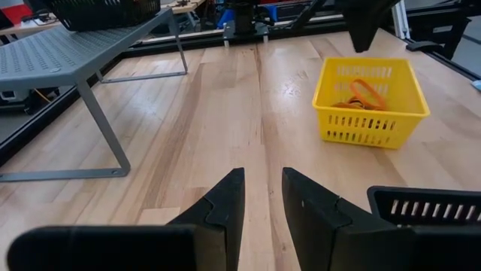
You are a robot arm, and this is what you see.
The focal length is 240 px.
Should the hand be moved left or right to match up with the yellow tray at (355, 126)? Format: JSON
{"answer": "right"}
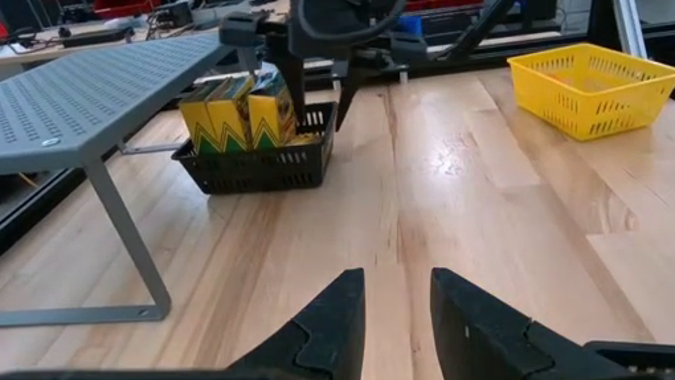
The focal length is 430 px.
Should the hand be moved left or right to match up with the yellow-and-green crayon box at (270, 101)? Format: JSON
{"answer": "left"}
